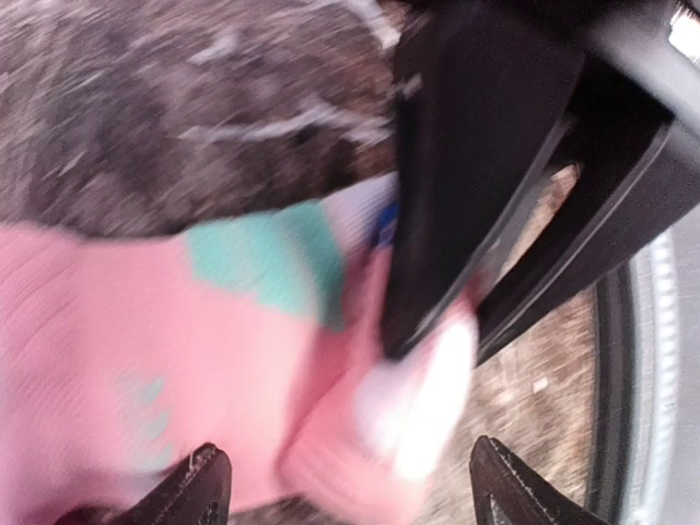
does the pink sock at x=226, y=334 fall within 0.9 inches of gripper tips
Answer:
No
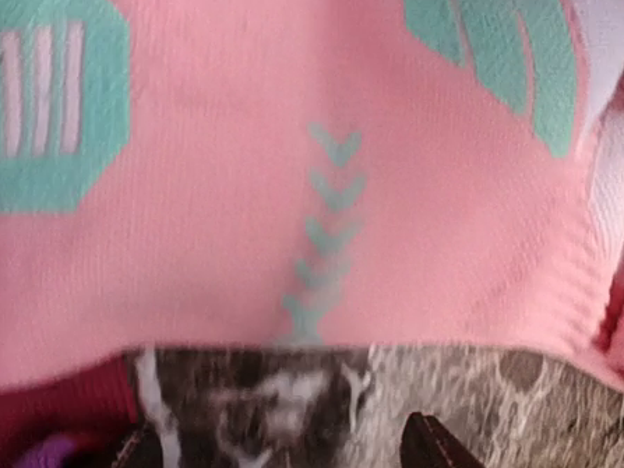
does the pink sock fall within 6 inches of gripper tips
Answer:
Yes
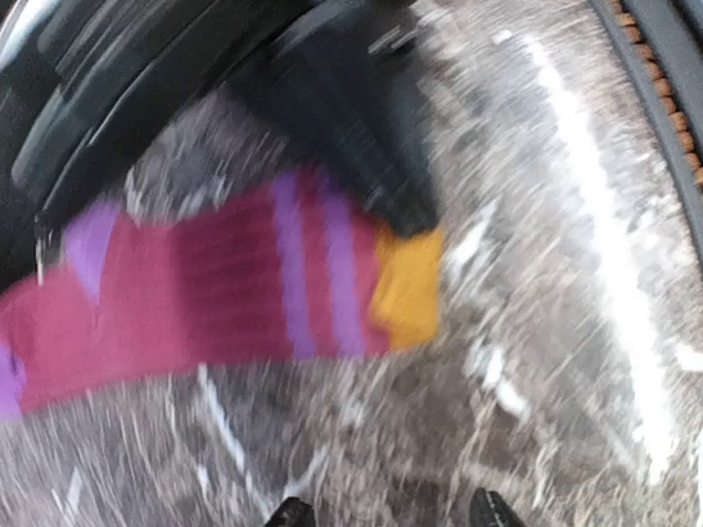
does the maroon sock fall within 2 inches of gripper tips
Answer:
No
